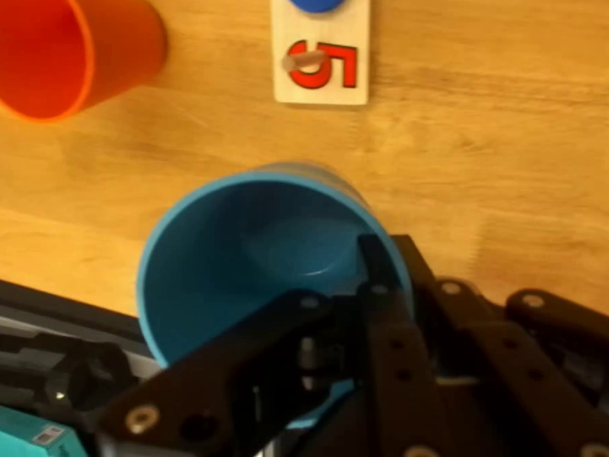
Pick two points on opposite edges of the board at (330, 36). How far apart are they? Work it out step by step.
Actual size ≈ 5.5 cm
Opposite edges: (272, 36), (369, 36)
Size in pixels = 369 - 272 = 97 px
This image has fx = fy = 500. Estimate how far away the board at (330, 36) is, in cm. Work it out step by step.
Distance from the camera = focal length × actual size / size in pixels = 500 × 5.5 / 97 = 28.4 cm
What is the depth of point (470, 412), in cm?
8.8
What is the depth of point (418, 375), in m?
0.088
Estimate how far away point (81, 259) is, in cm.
40.1
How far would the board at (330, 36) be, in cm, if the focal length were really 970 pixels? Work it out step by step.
Distance from the camera = focal length × actual size / size in pixels = 970 × 5.5 / 97 = 55.0 cm
